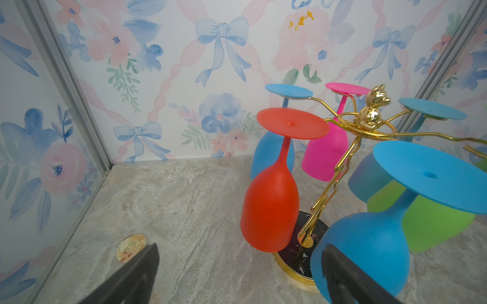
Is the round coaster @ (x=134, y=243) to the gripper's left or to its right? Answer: left
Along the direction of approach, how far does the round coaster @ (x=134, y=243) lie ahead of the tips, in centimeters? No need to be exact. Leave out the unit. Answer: 19
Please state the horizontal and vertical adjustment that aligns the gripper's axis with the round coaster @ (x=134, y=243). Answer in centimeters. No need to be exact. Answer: left: 22, down: 24
